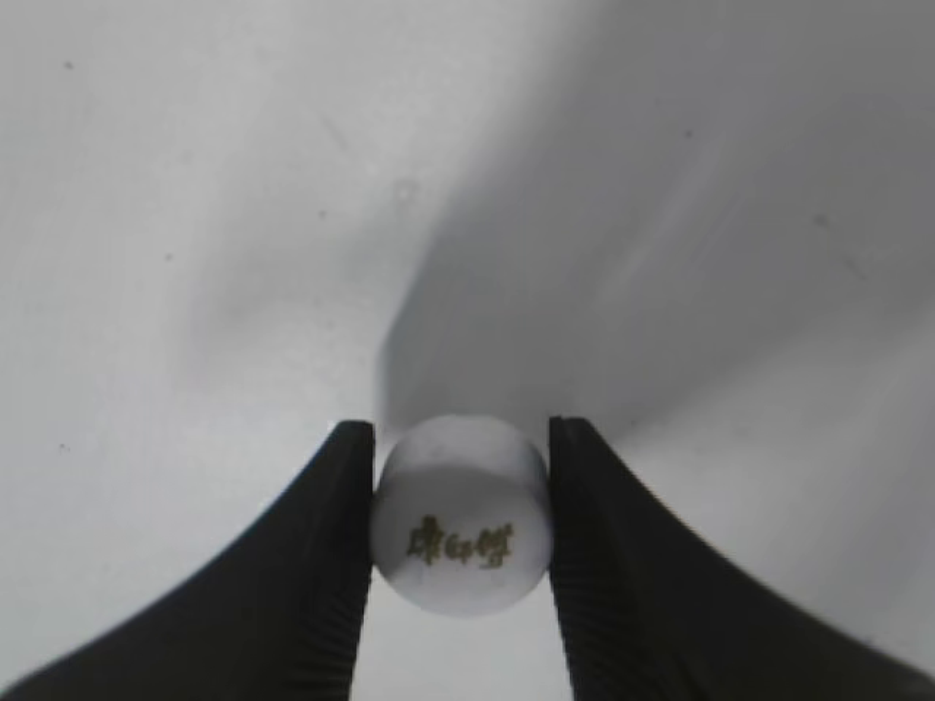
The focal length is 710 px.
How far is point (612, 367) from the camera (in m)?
0.12
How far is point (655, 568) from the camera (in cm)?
7.6
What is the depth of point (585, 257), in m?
0.12
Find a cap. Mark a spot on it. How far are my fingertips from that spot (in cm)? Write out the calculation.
Where the fingertips would meet: pixel (463, 474), depth: about 12.1 cm
Cap: pixel (463, 514), depth: about 10.4 cm
Ahead = object depth - fingertip depth = 10.4 - 12.1 = -1.7 cm
Right of the fingertips: about 0.0 cm
Down from the fingertips: about 0.2 cm
Straight-line distance = sqrt(ahead^2 + right^2 + down^2) = sqrt((-1.7)^2 + 0.0^2 + 0.2^2) = 1.7 cm
